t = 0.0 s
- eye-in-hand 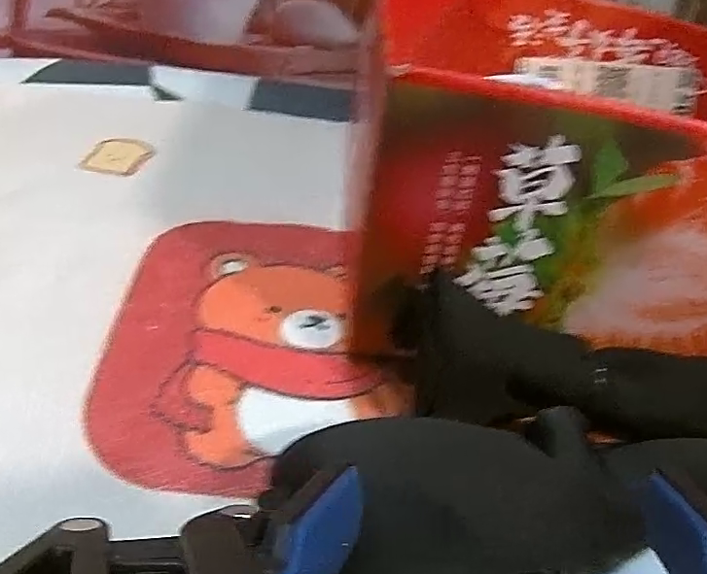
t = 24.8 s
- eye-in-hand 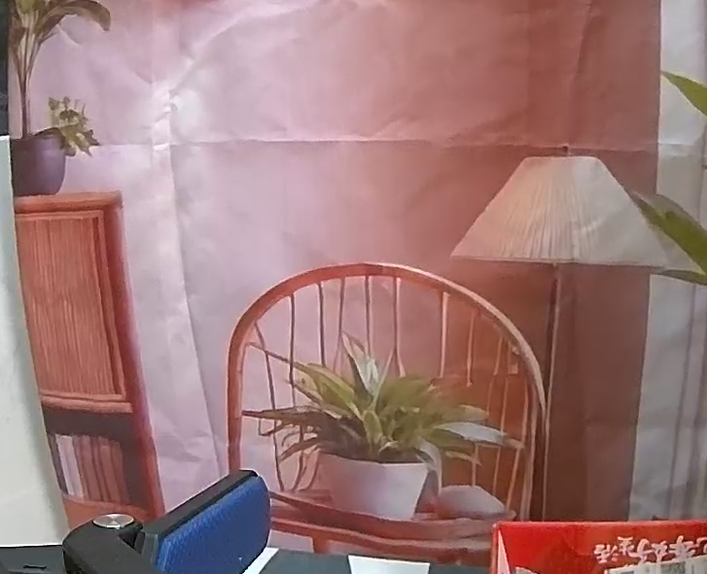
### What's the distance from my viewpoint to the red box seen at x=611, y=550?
about 605 mm

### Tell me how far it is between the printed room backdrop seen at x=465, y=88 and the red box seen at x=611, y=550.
about 513 mm

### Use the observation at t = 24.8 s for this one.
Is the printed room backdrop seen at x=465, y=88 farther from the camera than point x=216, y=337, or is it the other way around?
point x=216, y=337

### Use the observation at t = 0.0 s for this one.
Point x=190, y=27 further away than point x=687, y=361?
yes

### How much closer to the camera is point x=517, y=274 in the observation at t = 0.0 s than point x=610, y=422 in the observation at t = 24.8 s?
545 mm

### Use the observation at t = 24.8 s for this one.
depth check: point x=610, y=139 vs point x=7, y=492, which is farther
point x=7, y=492

